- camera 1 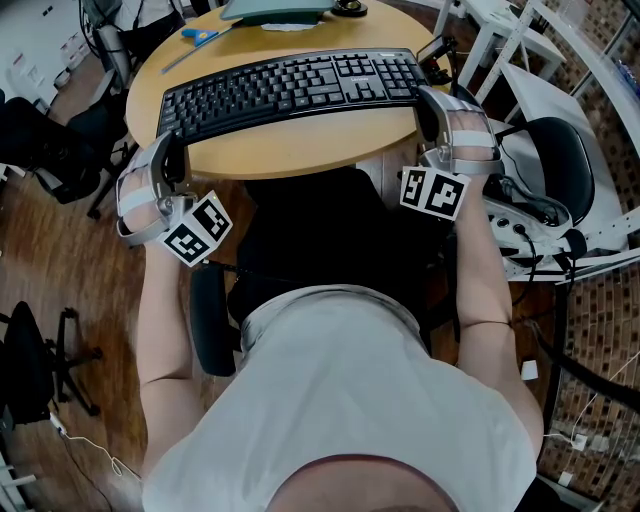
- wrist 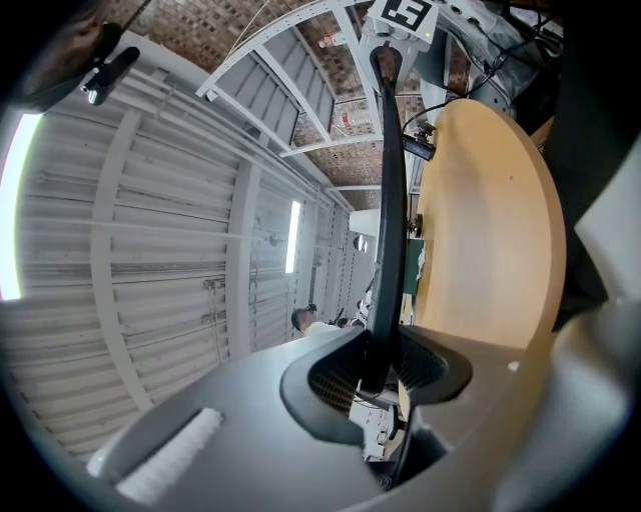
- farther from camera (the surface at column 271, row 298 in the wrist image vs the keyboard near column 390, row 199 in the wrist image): The surface at column 271, row 298 in the wrist image
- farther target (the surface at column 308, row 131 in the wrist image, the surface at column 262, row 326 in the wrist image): The surface at column 262, row 326 in the wrist image
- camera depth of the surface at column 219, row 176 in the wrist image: 173 cm
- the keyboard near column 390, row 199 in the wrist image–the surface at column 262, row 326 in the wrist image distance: 337 cm
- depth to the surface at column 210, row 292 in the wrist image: 185 cm
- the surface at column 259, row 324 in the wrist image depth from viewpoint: 275 cm
